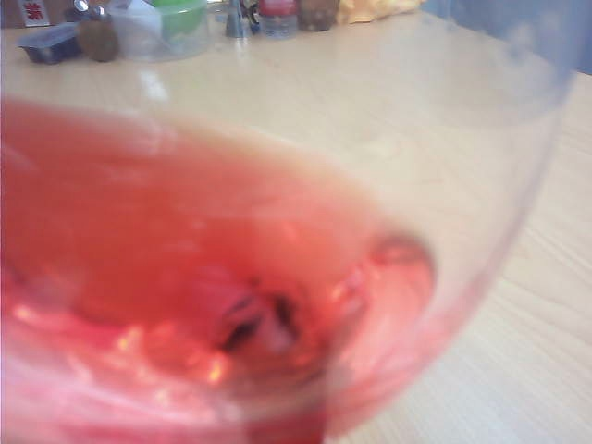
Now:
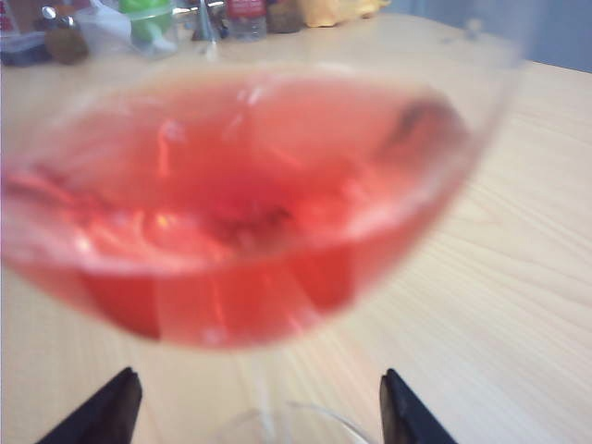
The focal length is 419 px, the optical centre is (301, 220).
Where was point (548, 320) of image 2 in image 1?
[566, 367]
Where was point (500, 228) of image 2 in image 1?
[526, 262]
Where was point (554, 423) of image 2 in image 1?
out of view
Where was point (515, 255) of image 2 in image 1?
[539, 294]
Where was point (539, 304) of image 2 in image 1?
[559, 350]
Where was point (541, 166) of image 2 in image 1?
[572, 195]
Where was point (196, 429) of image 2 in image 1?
out of view
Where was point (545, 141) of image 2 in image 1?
[578, 165]
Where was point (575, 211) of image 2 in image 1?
out of view
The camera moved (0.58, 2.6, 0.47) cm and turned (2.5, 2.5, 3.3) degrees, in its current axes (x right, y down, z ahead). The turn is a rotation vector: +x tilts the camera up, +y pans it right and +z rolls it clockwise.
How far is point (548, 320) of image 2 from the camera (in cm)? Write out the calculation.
In image 1: (566, 367)
Lens distortion: small
With the camera's turn undone = (566, 367) rotated by (-2.5, -2.5, -3.3) degrees = (553, 369)
Disparity in y = 369 − 320 = 49 px
Pixels from centre = 369 − 220 = 149 px
Depth = (focal length × move down − pixels from centre × move ahead) ÷ disparity = (419 × 2.6 − 149 × 0.47) ÷ 49 = (1089.4 − 70.03) ÷ 49 = 1019.37 ÷ 49 = 20.8 cm
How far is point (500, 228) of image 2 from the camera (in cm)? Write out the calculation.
In image 1: (526, 262)
Lens distortion: small
With the camera's turn undone = (526, 262) rotated by (-2.5, -2.5, -3.3) degrees = (506, 267)
Disparity in y = 267 − 228 = 39 px
Pixels from centre = 267 − 220 = 47 px
Depth = (focal length × move down − pixels from centre × move ahead) ÷ disparity = (419 × 2.6 − 47 × 0.47) ÷ 39 = (1089.4 − 22.09) ÷ 39 = 1067.31 ÷ 39 = 27.4 cm
